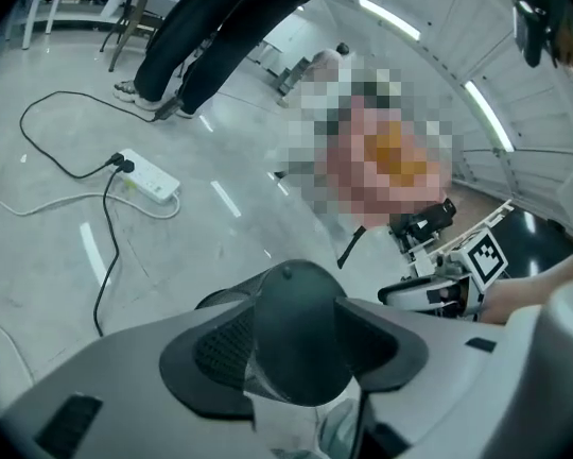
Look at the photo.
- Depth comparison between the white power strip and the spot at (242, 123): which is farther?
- The more distant is the spot at (242, 123).
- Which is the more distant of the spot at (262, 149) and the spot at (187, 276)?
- The spot at (262, 149), by depth.
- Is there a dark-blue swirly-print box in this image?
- no
